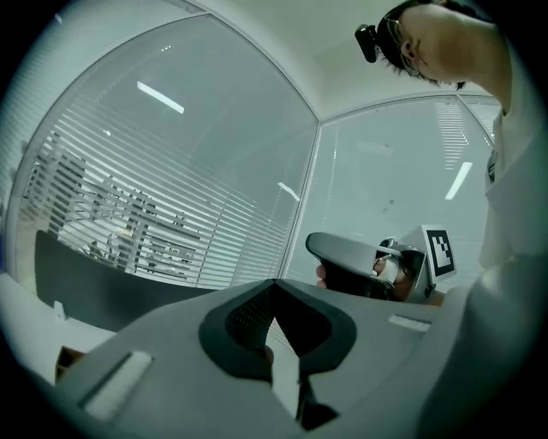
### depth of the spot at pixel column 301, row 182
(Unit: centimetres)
About 81.6 centimeters.

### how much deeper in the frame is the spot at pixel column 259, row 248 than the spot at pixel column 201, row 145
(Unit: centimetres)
About 21.8 centimeters.

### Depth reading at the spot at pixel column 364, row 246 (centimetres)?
About 11.9 centimeters.

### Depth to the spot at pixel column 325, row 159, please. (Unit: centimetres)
About 82.2 centimeters.

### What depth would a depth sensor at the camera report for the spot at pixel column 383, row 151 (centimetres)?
About 54.5 centimeters.

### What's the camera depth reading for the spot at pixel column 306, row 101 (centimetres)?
About 81.5 centimeters.

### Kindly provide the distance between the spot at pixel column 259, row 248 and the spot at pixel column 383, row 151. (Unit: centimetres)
About 85.1 centimeters.

